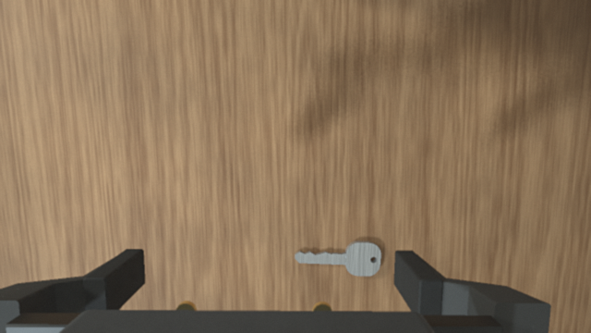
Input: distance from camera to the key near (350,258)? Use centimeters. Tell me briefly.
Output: Relative to the camera, the key near (350,258) sits at a depth of 19.6 cm.
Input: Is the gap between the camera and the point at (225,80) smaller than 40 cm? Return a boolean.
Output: true
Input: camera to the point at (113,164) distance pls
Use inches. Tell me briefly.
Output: The point at (113,164) lies at roughly 7.6 in from the camera.
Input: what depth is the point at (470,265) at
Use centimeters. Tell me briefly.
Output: The z-distance from the camera to the point at (470,265) is 20.0 cm.
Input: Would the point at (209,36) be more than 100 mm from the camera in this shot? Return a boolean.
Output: true
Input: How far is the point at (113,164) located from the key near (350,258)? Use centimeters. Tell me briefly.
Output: Between the point at (113,164) and the key near (350,258), the distance is 15.4 cm.
